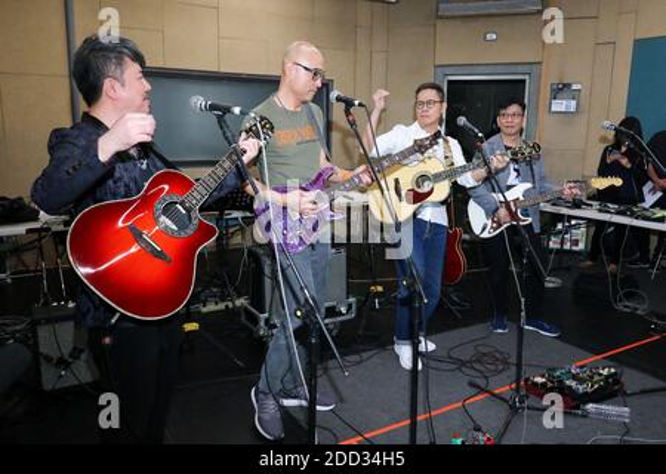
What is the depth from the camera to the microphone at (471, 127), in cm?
250.1
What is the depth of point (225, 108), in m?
1.710
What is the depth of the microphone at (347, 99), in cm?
211.9
